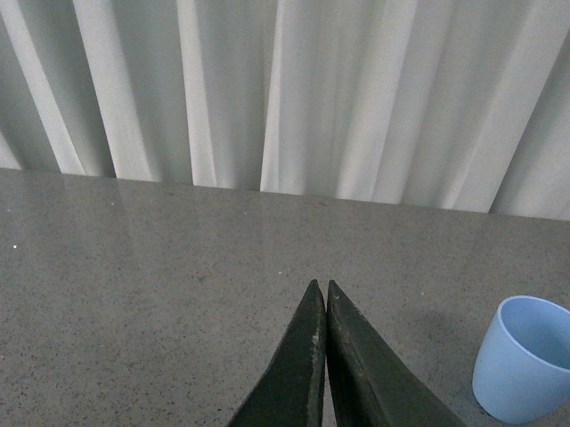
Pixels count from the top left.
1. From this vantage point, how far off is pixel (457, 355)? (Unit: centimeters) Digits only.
37.7
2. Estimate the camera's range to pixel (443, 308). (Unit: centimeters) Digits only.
43.6
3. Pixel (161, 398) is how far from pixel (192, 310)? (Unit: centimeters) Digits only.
10.9
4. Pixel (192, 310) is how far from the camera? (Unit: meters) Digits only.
0.420
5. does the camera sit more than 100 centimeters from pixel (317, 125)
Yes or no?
No
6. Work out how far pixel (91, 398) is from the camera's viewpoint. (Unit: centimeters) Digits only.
32.6
